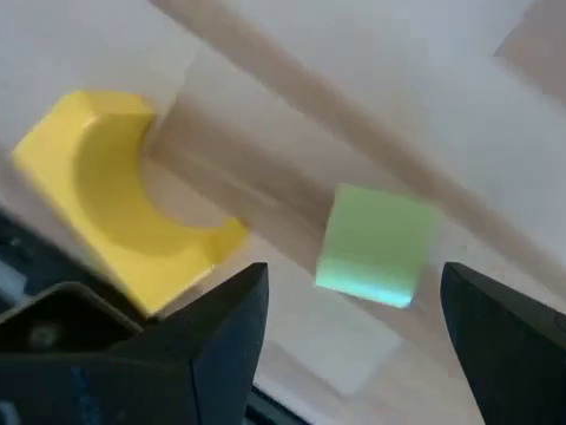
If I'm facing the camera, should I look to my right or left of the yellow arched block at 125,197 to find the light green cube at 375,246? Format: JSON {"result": "left"}
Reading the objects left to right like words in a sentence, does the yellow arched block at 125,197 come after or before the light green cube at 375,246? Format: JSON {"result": "before"}
